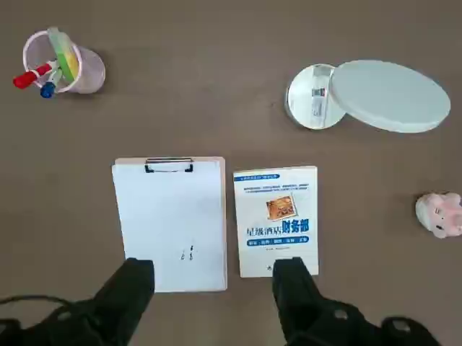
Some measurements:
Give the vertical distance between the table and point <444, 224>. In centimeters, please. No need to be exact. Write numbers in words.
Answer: eight centimetres
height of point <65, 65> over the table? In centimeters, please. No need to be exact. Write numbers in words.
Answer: eight centimetres
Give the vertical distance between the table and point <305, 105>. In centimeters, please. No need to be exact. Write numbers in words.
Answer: three centimetres
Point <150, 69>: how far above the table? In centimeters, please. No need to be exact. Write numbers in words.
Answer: zero centimetres
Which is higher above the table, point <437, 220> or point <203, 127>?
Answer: point <437, 220>
